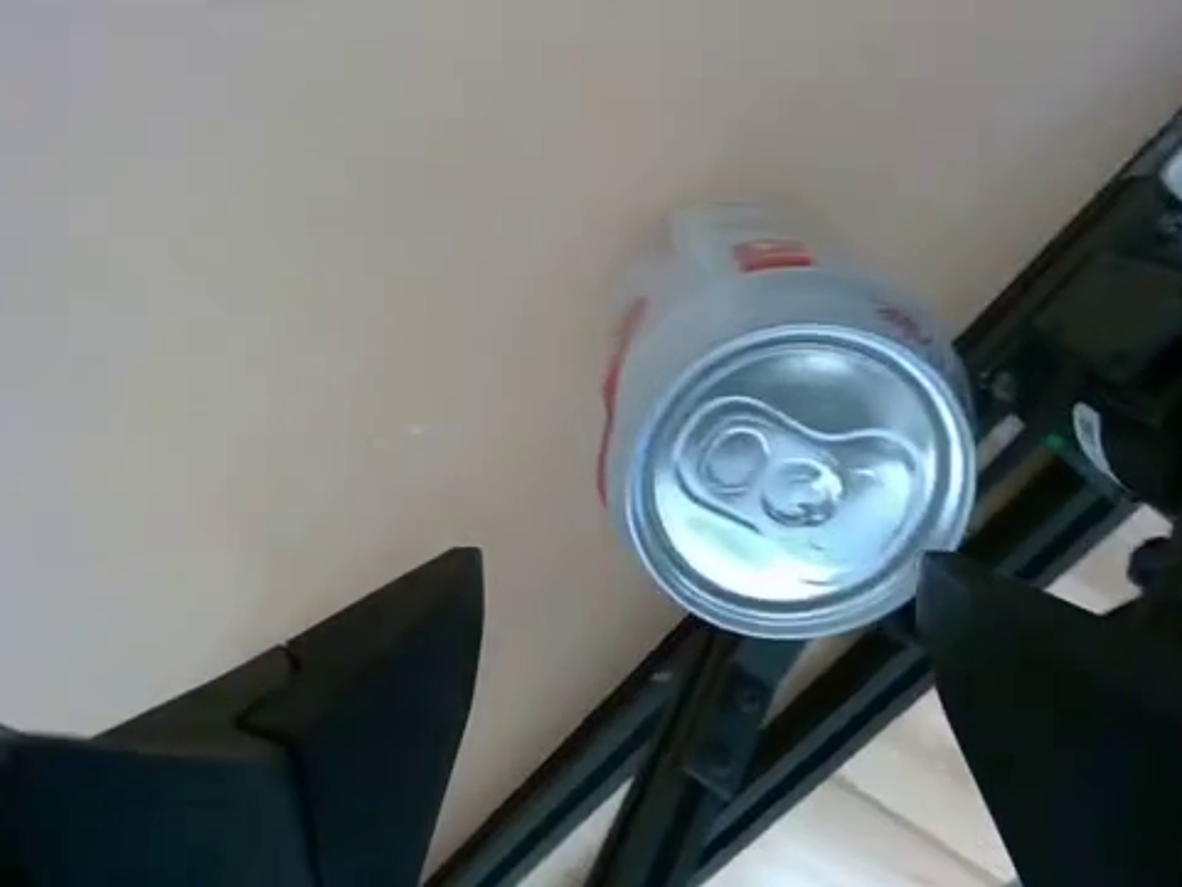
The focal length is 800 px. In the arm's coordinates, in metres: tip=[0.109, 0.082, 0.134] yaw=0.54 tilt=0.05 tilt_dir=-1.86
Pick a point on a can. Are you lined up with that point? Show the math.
Can: pixel (786, 452)
Going straight down, the gripper lands at: (697, 525)
Offset right in the image ≈ 0.013 m
Offset up in the image ≈ 0.012 m
Image right, in the arm's axes = (cos(yaw), sin(yaw)) = (cos(0.54), sin(0.54)) = (0.858, 0.514)
Image up, in the arm's axes = (-sin(yaw), cos(yaw)) = (-0.514, 0.858)
Move = offset right × image right + offset up × image up = 0.013 × (0.858, 0.514) + 0.012 × (-0.514, 0.858) = (0.005, 0.017) m
New position = tip + move = (0.109, 0.082) + (0.005, 0.017) = (0.114, 0.099) m
Distance to move = √(0.005² + 0.017²) = 0.018 m
Lined up (within 0.02 m)? 0.018 < 0.02, so yes
